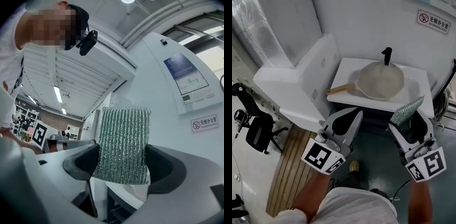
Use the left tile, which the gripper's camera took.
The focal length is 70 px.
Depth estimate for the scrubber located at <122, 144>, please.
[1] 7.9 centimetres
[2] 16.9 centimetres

1

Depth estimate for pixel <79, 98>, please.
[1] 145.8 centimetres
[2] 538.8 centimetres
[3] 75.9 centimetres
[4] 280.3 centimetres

4

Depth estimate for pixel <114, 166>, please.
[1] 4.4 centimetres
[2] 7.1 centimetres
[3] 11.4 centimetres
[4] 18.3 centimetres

2

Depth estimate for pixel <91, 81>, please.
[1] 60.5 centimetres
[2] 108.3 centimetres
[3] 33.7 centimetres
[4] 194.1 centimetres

4

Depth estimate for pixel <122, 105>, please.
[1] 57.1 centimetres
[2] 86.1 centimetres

2

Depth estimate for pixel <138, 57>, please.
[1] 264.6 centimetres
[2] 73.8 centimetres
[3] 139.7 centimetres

3

